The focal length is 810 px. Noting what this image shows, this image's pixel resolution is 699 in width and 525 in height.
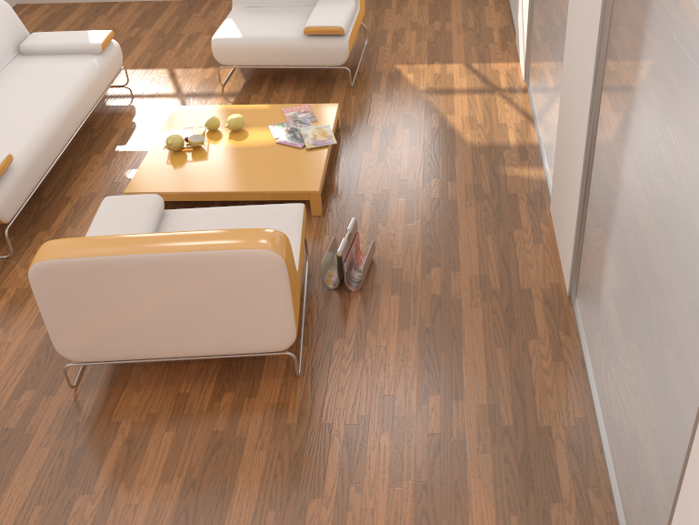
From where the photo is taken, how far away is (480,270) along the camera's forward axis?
3676 millimetres

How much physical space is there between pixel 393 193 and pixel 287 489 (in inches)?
75.8

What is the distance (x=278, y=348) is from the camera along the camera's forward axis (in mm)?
3069

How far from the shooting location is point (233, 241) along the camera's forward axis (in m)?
2.83

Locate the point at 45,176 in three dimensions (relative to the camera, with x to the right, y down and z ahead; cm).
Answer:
(-172, -49, 465)

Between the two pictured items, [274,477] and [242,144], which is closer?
[274,477]

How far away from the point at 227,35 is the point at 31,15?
2.57m

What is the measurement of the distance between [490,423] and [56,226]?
2.51 metres

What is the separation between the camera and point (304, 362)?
3.27 metres

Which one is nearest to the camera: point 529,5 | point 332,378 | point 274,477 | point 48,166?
point 274,477

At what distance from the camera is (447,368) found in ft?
10.4

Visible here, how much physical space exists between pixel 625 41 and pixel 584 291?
1100 millimetres

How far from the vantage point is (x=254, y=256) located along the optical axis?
2809mm

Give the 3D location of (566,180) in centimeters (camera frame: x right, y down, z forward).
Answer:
(96, -36, 350)

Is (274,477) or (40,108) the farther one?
(40,108)

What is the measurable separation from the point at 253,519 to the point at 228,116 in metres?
2.73

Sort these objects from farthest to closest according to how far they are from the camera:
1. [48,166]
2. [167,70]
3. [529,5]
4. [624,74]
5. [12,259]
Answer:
[167,70], [529,5], [48,166], [12,259], [624,74]

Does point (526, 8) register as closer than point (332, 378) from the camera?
No

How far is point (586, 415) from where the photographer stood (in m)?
2.94

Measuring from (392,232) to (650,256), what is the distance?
1.90 meters

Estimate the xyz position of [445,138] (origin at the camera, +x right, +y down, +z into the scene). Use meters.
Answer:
(0.57, -0.73, 4.71)

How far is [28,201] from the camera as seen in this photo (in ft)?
14.6

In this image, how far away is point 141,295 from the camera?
291 cm
